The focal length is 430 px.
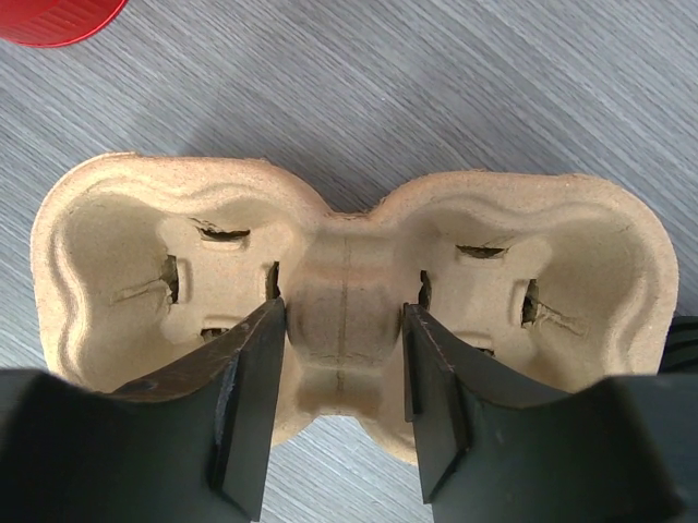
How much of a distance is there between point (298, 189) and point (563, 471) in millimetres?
108

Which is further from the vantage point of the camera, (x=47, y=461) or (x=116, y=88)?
(x=116, y=88)

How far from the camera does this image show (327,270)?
5.60 inches

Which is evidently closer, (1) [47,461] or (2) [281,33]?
(1) [47,461]

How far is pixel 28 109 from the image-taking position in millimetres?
203

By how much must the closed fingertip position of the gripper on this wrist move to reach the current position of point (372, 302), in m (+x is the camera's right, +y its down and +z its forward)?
(0.010, -0.004, -0.007)

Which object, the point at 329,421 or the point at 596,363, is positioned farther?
the point at 329,421

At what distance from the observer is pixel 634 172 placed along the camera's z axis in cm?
19.5

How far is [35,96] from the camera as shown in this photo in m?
0.20

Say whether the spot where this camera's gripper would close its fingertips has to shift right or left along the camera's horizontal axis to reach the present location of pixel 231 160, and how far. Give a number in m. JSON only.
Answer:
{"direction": "left", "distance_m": 0.035}

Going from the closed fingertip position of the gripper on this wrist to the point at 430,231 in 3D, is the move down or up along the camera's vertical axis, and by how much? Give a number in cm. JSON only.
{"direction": "up", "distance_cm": 2.9}

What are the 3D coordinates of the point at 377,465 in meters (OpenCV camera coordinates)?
(0.015, 0.112, 0.233)

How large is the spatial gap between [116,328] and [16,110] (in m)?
0.13

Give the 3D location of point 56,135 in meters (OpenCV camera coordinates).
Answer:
(-0.143, -0.061, 0.205)

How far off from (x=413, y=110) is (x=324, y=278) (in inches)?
3.86

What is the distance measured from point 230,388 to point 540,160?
0.571 feet

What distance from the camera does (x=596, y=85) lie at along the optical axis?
18.8cm

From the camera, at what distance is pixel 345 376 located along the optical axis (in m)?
0.15

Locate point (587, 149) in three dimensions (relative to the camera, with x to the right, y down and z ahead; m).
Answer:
(0.108, -0.051, 0.194)

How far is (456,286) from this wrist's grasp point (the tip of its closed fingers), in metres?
0.06

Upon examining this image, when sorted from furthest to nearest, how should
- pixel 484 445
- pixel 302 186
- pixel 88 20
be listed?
1. pixel 88 20
2. pixel 302 186
3. pixel 484 445

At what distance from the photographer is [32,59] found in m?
0.20

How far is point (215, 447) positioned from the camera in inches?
2.89

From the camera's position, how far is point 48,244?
5.57 inches

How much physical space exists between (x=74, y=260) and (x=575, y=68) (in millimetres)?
217

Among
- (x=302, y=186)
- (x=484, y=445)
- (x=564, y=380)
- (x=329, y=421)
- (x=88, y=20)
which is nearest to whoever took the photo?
(x=484, y=445)
